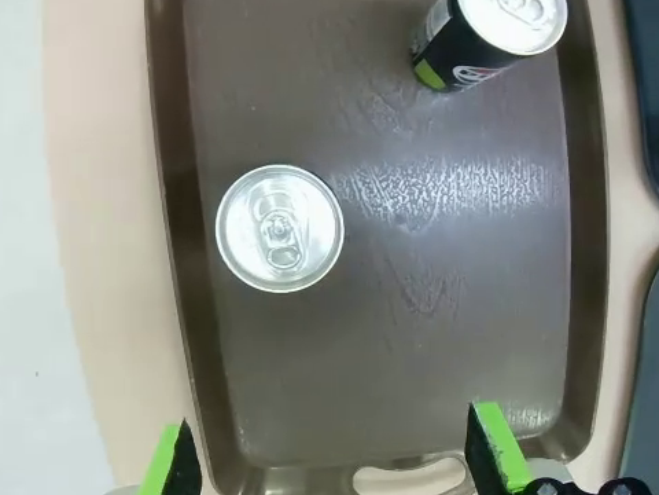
(1) Let me know the depth of the spot at (585, 479). Tell me briefly.
Solution: The camera is 36 cm from the spot at (585, 479).
(2) Tell me if the spot at (220, 410) is nearer to the camera than 80 cm.
Solution: Yes.
(3) Can you tell how far the spot at (290, 3) is from the camera? Tell me briefly.
Solution: About 29 cm.
(4) Give the depth of the spot at (400, 283) relative to the camera. Tell me briefly.
Solution: It's roughly 32 cm from the lens.
(5) What distance separates the spot at (18, 436) from the spot at (290, 3)? Tell me briefly.
Solution: roughly 40 cm
(6) distance from the spot at (220, 410) to the spot at (585, 479)? Tell me briefly.
Solution: About 32 cm apart.
